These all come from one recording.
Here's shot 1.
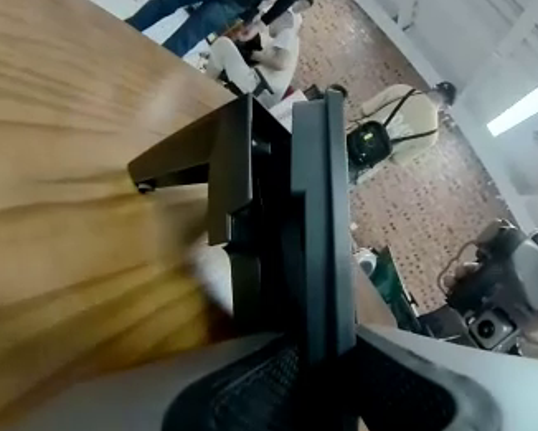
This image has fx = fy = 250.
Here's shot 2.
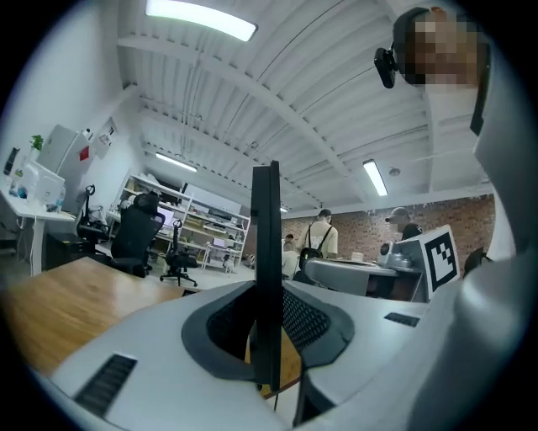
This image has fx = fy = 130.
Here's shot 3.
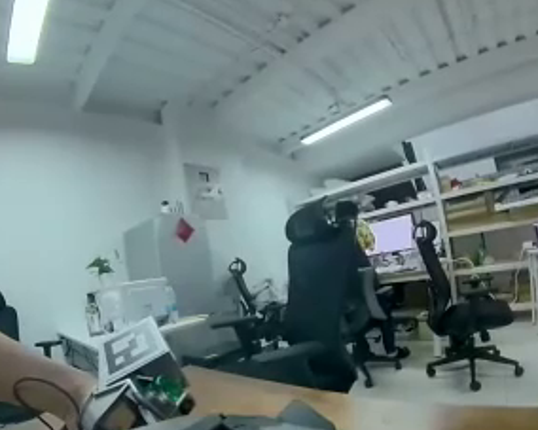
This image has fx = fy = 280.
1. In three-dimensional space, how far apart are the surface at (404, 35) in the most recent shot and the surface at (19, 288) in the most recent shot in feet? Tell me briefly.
approx 13.3 ft
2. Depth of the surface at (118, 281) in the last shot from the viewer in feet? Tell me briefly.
The surface at (118, 281) in the last shot sits about 7.2 ft away.
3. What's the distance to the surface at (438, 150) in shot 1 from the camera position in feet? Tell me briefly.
Roughly 9.3 ft from the viewpoint.
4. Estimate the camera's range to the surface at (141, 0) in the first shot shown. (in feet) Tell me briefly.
Looks like 7.1 ft.
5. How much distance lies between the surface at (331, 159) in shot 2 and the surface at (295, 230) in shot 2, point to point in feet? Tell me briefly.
Around 10.5 ft, point to point.
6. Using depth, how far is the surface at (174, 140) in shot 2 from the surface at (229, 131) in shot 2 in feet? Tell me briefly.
~5.5 ft
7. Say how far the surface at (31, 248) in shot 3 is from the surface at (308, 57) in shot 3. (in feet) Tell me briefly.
They're about 9.3 ft apart.
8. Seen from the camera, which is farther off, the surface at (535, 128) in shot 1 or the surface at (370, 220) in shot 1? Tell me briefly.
The surface at (370, 220) in shot 1, I'd say.
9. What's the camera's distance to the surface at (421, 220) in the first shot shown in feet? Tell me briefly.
9.8 ft or so.
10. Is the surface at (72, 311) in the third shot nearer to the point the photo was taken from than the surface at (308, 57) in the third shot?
yes
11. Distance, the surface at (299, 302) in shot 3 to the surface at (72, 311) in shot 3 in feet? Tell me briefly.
The distance is about 6.0 ft.
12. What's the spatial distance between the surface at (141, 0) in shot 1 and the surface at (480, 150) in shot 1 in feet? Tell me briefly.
That's roughly 15.3 ft.
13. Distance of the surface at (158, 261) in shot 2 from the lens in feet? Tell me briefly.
About 7.3 ft.
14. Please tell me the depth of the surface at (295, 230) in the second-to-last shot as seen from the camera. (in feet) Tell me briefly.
I'd estimate 15.7 ft.
